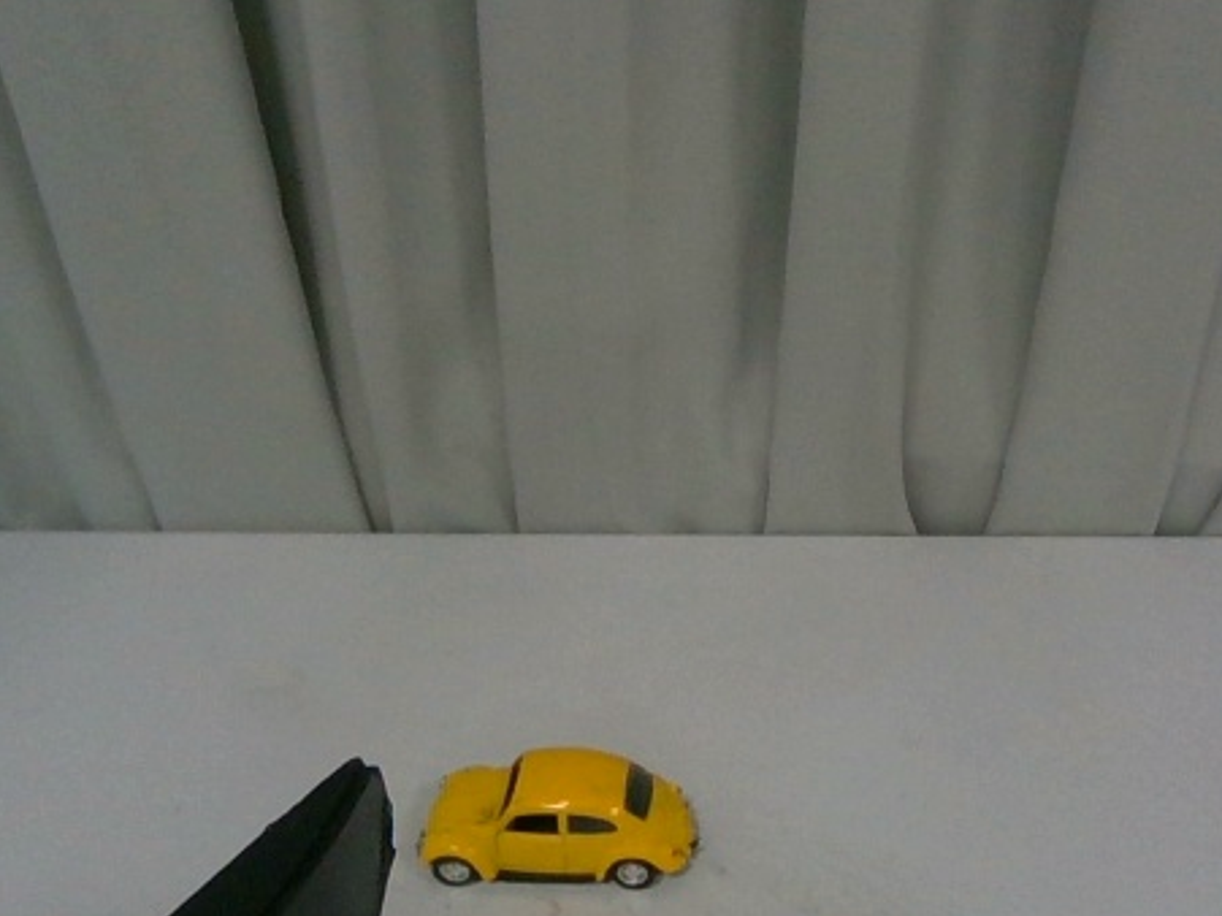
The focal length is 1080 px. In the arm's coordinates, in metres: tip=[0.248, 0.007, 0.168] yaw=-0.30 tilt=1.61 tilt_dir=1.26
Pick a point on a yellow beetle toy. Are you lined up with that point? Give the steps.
Yellow beetle toy: at (559, 817)
Where the gripper would land if lowered vertically: below the image
Gap right in the image ≈ -0.056 m
Gap up in the image ≈ 0.200 m
Image right, in the arm's axes = (cos(yaw), sin(yaw)) = (cos(-0.30), sin(-0.30)) = (0.955, -0.296)
Image up, in the arm's axes = (-sin(yaw), cos(yaw)) = (0.296, 0.955)
Move = gap right * image right + gap up * image up = -0.056 * (0.955, -0.296) + 0.200 * (0.296, 0.955) = (0.006, 0.208) m
New position = tip + move = (0.248, 0.007) + (0.006, 0.208) = (0.254, 0.215) m
Length of the move = sqrt(0.006^2 + 0.208^2) = 0.208 m
Lined up (within 0.02 m)? 0.208 >= 0.02, so no
